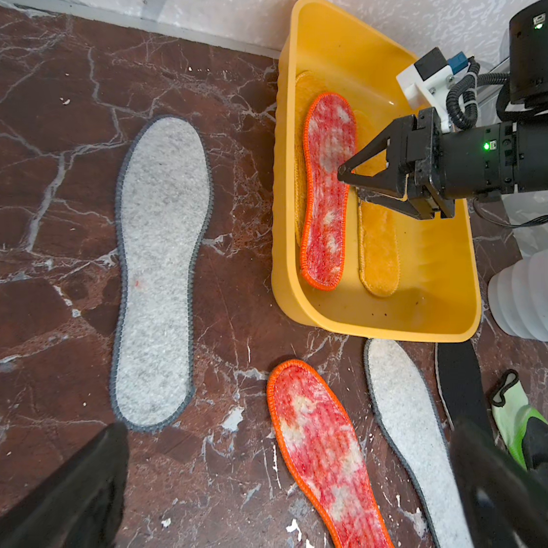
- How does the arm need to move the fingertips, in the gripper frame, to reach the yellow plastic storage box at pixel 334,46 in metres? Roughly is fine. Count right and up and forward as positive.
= (+0.05, +0.12, +0.42)
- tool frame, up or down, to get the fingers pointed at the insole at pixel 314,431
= down
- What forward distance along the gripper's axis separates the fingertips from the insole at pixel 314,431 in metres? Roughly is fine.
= 0.14
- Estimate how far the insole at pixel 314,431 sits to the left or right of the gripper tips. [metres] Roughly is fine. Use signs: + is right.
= +0.02
